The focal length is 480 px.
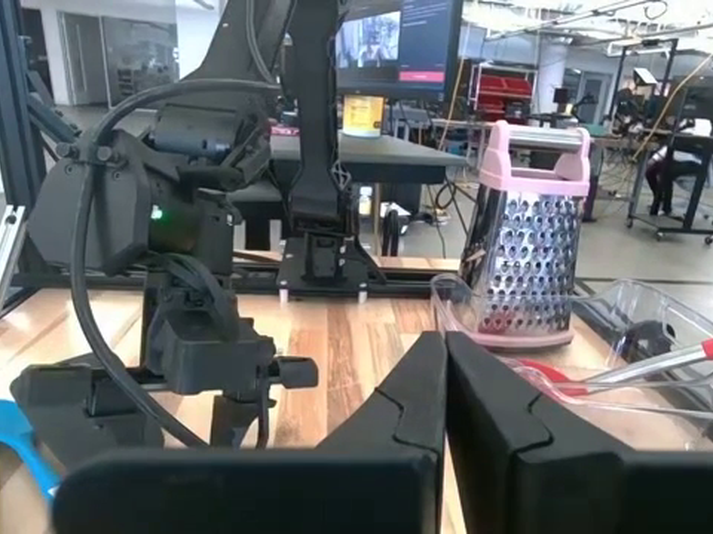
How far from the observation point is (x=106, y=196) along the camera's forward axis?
0.257 meters

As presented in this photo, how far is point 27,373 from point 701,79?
5.081 metres

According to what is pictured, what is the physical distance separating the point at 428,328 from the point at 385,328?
2.19 inches

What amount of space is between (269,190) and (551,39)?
4.428m

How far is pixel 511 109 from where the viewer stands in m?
4.305

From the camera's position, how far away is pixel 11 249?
591 millimetres

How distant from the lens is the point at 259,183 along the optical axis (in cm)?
102.7

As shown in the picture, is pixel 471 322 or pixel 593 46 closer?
pixel 471 322

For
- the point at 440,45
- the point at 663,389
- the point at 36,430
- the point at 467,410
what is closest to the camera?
the point at 467,410

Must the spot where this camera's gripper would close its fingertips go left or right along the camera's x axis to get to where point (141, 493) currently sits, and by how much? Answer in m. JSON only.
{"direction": "left", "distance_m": 0.036}

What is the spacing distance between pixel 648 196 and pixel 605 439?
545.7 cm

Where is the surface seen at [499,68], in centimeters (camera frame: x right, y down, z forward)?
(128.5, -177.0, 419.0)

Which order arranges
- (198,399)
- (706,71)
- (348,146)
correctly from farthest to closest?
(706,71), (348,146), (198,399)

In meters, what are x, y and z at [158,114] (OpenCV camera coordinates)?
(-0.128, -0.099, 0.324)

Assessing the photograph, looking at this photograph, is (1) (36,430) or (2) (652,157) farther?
(2) (652,157)

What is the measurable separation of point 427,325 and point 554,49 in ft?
15.512

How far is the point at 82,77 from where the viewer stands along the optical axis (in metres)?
4.436

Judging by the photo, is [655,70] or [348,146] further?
[655,70]

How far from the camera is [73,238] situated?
248 mm

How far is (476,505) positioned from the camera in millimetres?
74

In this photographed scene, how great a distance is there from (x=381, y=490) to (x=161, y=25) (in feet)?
16.843

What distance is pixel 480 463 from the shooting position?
2.77 inches

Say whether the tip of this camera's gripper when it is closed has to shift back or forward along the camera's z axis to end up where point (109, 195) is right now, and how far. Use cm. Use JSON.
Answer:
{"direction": "forward", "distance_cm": 14.9}

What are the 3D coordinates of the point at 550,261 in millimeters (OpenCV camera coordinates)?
(223, -6, 533)

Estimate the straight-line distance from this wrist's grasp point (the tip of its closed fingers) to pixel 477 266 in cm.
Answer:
46.4

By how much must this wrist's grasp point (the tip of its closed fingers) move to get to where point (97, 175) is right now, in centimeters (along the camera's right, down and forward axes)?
(-15.3, -6.6, 15.1)

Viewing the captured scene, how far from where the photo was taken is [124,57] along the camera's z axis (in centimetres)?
443.5
